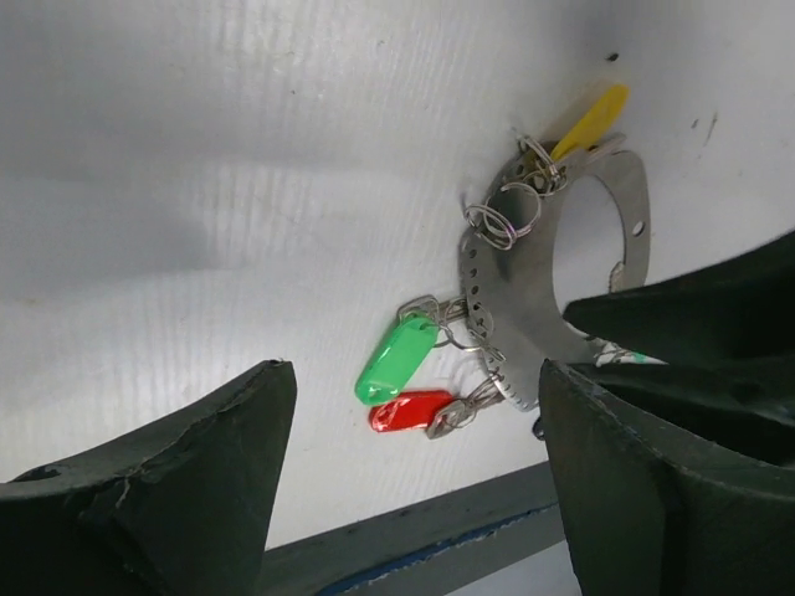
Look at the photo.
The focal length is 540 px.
the green tag near (395, 360) offset from gripper (L/R)	Left by 9mm.
L/R offset to the yellow tag near (589, 129)	Right by 72mm.
distance, fingertips to the red tag near (406, 412)	116mm.
the yellow tag near (589, 129) camera depth	227mm.
camera range to the green tag near (395, 360)	233mm.
